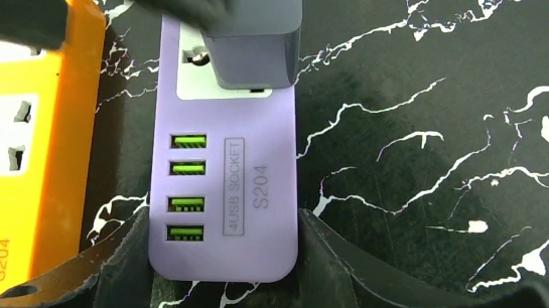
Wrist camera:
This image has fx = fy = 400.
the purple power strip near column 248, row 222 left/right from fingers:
Right by 0.3 inches.
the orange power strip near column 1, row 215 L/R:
Left.
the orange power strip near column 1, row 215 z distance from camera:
5.6 inches.
